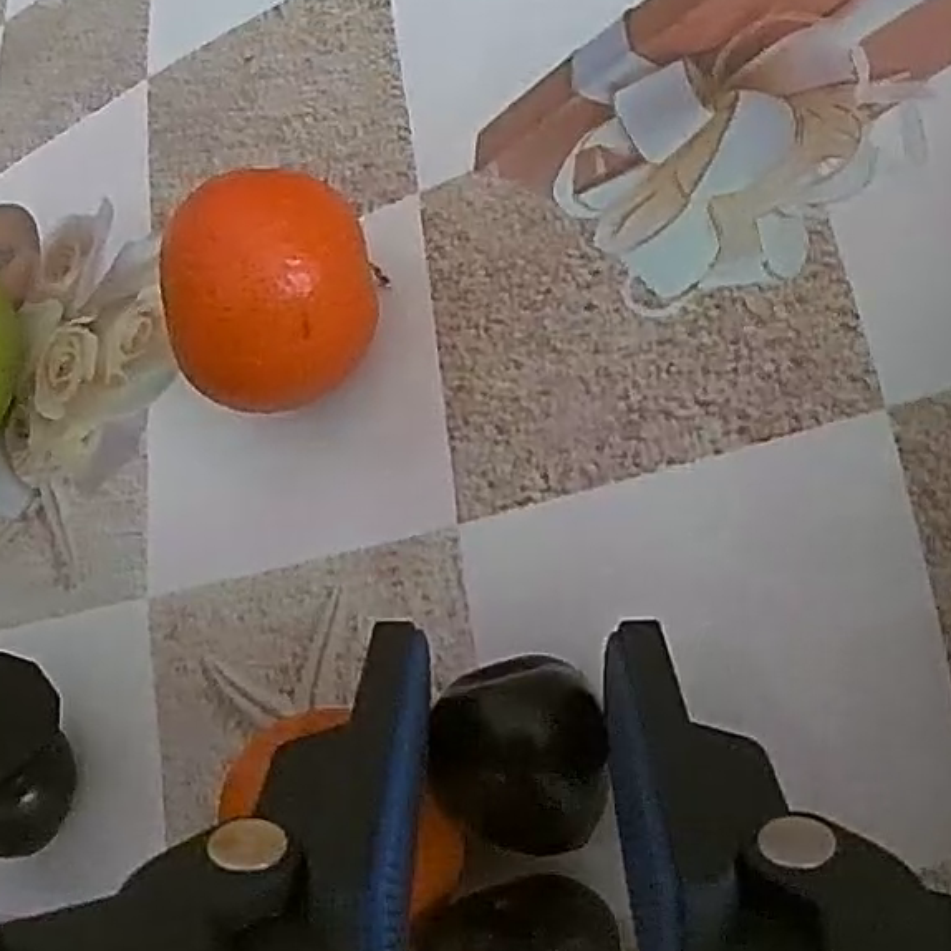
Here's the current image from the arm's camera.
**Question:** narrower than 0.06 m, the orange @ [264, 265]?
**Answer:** Yes

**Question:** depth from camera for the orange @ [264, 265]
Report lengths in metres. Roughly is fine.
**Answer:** 0.15

